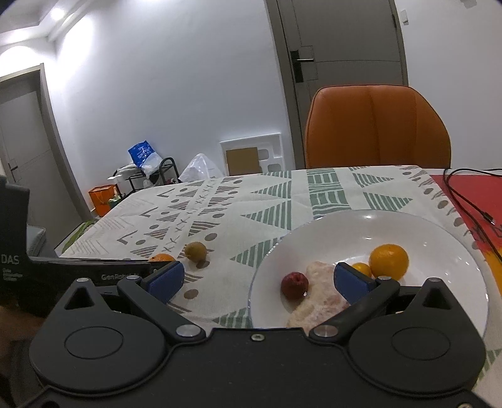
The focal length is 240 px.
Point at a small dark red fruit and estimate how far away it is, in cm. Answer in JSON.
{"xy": [294, 285], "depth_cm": 19.3}
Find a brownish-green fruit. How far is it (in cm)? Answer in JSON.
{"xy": [195, 250], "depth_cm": 27.7}
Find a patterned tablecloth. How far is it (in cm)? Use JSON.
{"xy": [267, 201], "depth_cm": 37.6}
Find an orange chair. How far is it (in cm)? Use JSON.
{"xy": [376, 126], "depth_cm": 62.9}
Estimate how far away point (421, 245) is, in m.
0.195
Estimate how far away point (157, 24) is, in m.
1.292
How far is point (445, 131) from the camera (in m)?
0.512
